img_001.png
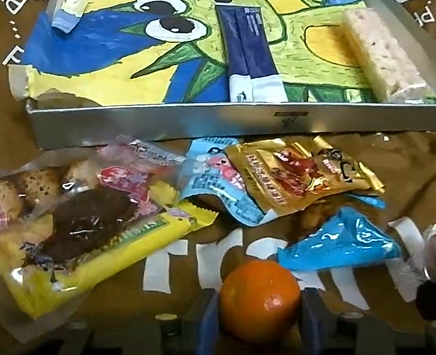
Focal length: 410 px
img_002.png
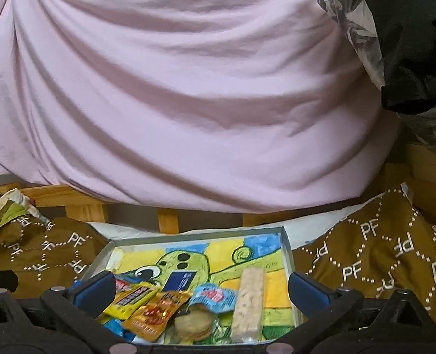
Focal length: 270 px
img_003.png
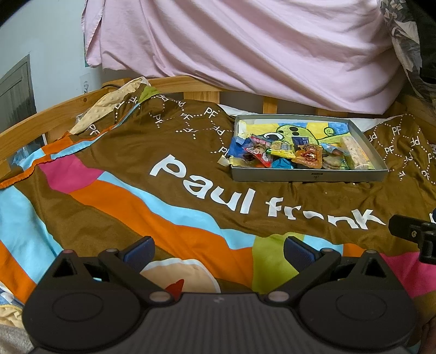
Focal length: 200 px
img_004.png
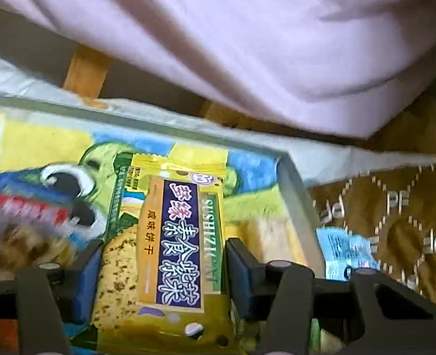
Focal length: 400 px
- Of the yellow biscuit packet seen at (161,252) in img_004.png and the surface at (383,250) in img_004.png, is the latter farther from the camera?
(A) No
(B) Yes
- (B)
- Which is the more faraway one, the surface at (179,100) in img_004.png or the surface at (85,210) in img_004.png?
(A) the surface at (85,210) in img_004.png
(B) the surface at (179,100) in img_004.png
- (B)
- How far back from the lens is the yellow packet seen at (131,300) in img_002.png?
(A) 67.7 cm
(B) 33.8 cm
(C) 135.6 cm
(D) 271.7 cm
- (B)
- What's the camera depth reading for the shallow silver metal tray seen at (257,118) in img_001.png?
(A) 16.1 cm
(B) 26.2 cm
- (B)
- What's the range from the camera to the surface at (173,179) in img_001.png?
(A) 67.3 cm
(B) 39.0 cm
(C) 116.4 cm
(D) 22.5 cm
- (D)
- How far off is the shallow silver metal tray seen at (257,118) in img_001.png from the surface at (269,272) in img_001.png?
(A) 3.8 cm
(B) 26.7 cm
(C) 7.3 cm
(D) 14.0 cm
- (D)
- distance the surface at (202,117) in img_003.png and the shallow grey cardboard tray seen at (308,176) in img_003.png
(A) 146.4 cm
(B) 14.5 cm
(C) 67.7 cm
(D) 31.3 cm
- (D)
